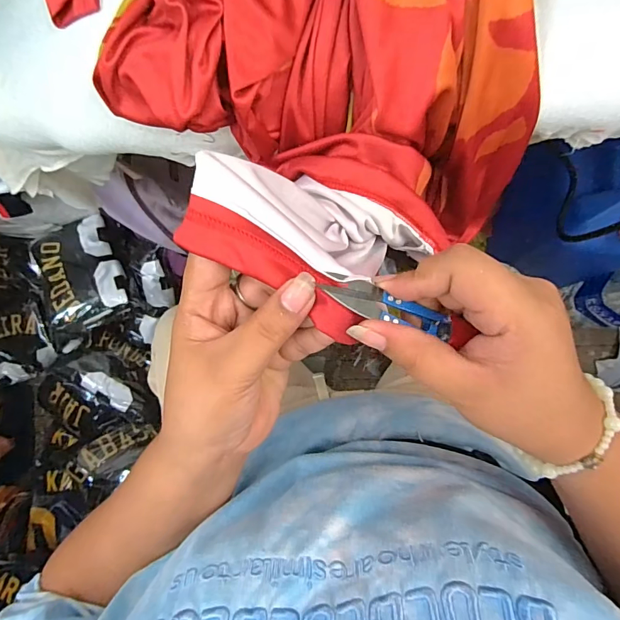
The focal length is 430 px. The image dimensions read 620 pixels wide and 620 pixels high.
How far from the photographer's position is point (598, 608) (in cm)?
18.8

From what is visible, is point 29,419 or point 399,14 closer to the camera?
point 399,14

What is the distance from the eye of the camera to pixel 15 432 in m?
1.08

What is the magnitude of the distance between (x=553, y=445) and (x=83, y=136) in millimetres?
402

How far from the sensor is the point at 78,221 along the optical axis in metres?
0.96

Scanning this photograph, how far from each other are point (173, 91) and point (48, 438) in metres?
1.06

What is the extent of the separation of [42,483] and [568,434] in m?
1.12

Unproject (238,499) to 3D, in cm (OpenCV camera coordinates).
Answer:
(-4.8, 12.5, 28.6)

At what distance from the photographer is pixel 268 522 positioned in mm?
246

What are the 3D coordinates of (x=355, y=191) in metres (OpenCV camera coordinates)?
(0.032, -0.083, 0.303)

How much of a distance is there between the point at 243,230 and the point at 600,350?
1043 millimetres

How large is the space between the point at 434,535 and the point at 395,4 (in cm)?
29.3

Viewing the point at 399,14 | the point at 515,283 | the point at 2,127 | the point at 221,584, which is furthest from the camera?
the point at 2,127

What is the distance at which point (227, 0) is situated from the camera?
0.26 m

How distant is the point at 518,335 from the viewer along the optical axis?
18.5 cm

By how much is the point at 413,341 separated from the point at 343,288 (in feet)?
0.14

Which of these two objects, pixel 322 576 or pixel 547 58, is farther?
pixel 547 58

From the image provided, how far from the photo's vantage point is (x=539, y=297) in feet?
0.61

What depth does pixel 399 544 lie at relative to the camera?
0.22 meters

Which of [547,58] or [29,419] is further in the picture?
[29,419]

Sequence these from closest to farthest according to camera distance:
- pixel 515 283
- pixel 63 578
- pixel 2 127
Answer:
pixel 515 283 < pixel 63 578 < pixel 2 127

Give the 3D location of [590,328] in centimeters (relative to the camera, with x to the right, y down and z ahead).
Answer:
(62.3, 4.1, 96.4)

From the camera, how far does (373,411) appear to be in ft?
1.27
